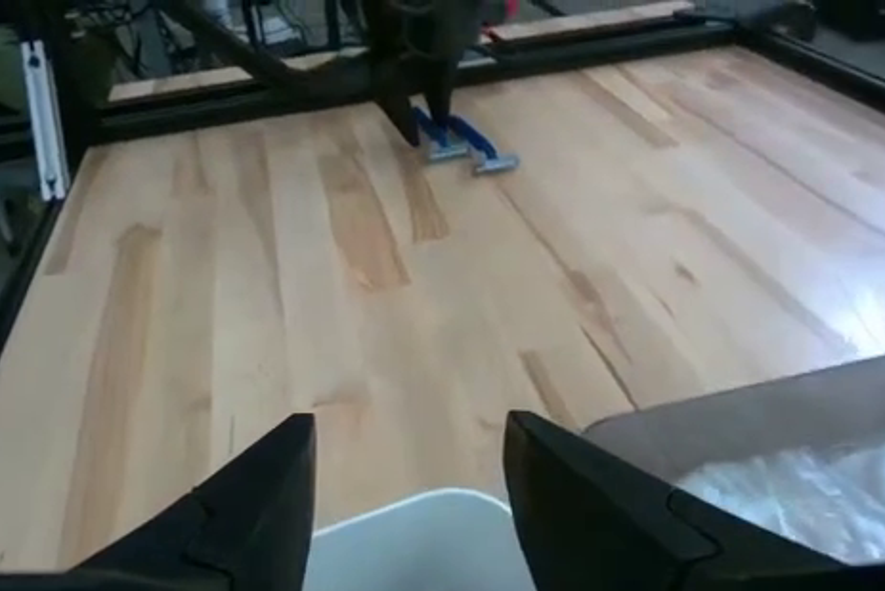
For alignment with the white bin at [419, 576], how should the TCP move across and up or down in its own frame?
0.9 cm to the right / 10.1 cm down
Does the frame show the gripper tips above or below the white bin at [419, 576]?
above
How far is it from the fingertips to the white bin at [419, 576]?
13.1 cm
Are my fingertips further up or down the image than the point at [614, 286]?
down
